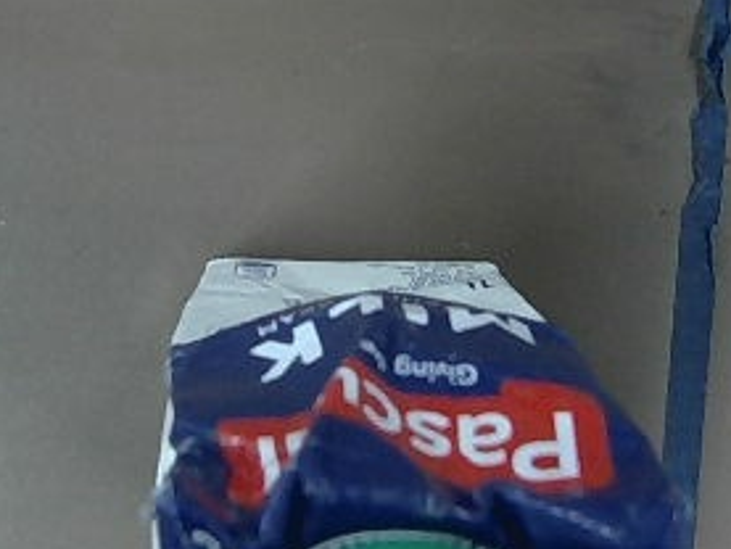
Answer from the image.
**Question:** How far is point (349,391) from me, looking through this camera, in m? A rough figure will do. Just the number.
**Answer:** 0.16

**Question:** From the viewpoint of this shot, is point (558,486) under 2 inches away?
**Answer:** no

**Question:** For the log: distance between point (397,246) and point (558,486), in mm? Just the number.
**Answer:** 171

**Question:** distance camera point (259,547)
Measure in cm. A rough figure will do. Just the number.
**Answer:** 14

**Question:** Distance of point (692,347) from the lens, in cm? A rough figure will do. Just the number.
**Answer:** 32

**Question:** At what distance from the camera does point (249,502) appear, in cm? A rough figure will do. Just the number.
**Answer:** 14

